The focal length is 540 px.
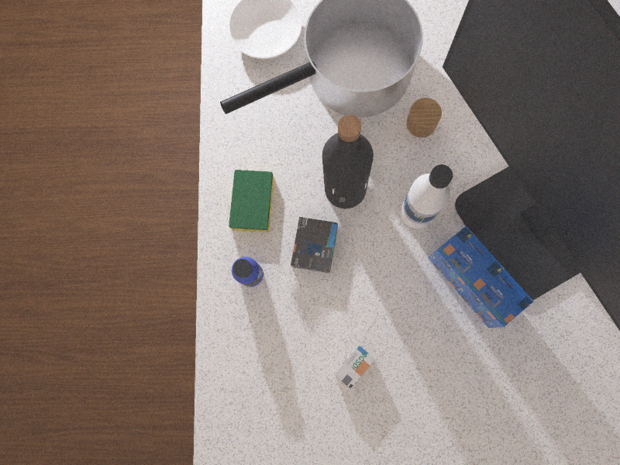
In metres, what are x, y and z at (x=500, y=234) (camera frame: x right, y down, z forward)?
(0.332, 0.003, 0.947)

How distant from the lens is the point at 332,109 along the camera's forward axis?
101.5 cm

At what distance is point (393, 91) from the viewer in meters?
0.928

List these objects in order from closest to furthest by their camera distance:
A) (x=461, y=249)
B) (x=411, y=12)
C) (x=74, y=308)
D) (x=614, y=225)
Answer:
(x=614, y=225), (x=461, y=249), (x=411, y=12), (x=74, y=308)

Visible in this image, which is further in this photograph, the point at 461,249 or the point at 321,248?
the point at 321,248

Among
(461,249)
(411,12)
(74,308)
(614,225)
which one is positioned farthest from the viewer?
(74,308)

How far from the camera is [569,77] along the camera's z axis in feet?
2.025

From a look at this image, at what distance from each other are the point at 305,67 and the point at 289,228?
27.9cm

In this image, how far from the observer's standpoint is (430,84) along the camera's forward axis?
39.97 inches

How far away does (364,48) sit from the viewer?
3.380 ft

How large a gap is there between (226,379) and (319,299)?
0.210 metres

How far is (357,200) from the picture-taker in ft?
3.085

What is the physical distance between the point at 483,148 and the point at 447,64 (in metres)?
0.182

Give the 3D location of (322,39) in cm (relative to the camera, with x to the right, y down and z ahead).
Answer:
(2.4, -37.0, 103.8)

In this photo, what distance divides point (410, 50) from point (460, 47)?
0.658 feet

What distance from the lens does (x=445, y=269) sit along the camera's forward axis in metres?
0.907

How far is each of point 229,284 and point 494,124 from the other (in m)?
0.517

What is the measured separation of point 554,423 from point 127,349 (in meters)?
1.322

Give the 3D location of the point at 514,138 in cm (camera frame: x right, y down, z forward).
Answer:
(30.5, -14.0, 80.6)

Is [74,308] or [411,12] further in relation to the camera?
[74,308]

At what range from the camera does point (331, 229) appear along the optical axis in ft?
3.095

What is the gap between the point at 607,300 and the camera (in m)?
0.803
